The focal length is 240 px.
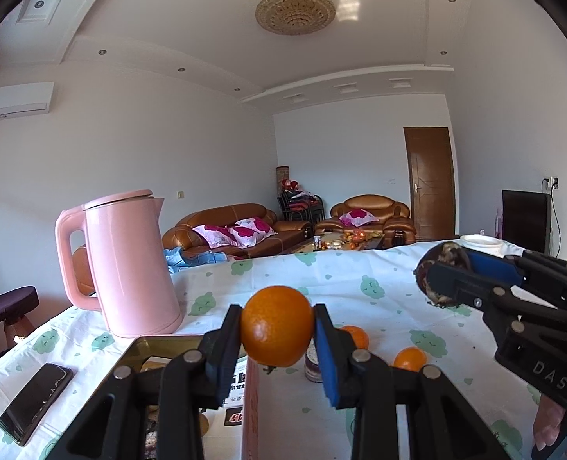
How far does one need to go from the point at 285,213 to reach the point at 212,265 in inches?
154.56

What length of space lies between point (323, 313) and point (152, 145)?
3.01m

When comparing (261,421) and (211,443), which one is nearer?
(211,443)

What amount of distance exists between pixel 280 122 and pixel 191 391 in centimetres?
524.6

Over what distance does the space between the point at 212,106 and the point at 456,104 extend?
396.7 cm

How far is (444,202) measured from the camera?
11.769 ft

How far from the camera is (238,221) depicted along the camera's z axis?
3.24 meters

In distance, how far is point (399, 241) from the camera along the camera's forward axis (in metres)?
3.05

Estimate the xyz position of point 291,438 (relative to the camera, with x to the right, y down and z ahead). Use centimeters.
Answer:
(0.8, 17.2, 14.2)

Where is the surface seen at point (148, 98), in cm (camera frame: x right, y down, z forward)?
(-163.9, -166.9, 228.1)

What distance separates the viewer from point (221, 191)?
347.4 centimetres

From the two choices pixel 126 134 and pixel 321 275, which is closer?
pixel 321 275

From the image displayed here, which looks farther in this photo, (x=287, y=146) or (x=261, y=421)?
(x=287, y=146)

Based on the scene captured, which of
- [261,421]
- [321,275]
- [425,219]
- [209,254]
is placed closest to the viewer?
[261,421]

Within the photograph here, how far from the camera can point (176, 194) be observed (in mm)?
2767

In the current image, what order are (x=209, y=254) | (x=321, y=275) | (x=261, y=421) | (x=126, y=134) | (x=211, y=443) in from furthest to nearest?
(x=126, y=134) → (x=209, y=254) → (x=321, y=275) → (x=261, y=421) → (x=211, y=443)

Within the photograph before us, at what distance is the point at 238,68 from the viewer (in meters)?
2.84

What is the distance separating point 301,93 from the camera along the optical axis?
3.83 metres

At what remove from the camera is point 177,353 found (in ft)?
0.81

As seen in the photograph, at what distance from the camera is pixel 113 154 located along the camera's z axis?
6.510 ft

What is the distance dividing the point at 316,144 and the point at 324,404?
4.72 m

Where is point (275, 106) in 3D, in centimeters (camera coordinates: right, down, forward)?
(-15.3, -247.8, 434.1)

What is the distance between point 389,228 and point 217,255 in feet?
8.34
